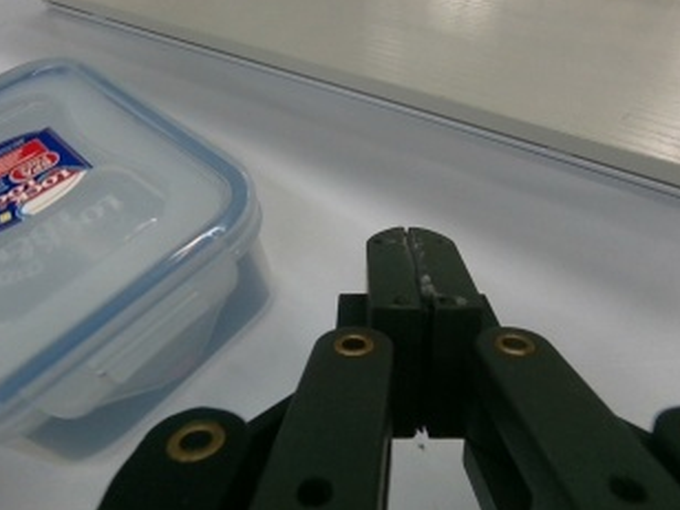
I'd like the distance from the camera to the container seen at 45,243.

About 127 mm

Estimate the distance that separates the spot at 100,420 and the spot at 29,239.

About 59 mm

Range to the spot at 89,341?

About 113 mm

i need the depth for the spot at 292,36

About 250 mm

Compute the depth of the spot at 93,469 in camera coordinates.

About 141 mm

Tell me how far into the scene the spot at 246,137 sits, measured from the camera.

About 224 mm

